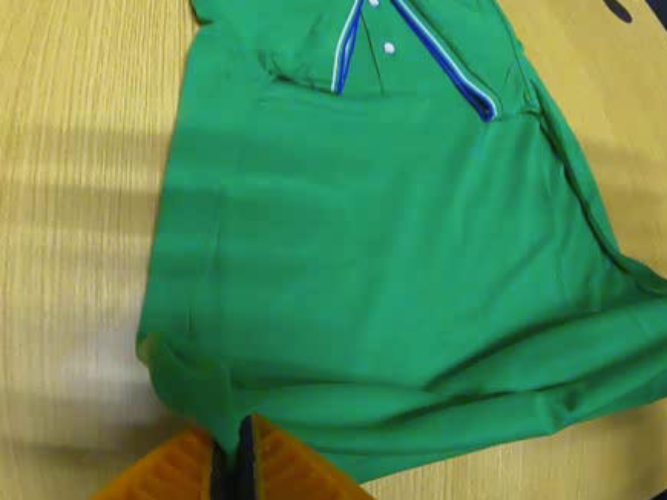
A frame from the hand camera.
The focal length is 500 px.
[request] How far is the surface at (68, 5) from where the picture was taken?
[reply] 10.3 inches.
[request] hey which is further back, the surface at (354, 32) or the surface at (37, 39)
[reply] The surface at (354, 32).
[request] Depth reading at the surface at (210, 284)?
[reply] 9.2 inches.
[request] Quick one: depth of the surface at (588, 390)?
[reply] 10.3 inches.
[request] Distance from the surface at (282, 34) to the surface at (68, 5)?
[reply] 6.0 inches.
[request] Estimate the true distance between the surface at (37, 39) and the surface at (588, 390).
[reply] 16.8 inches.
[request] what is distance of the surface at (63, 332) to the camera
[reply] 8.0 inches.
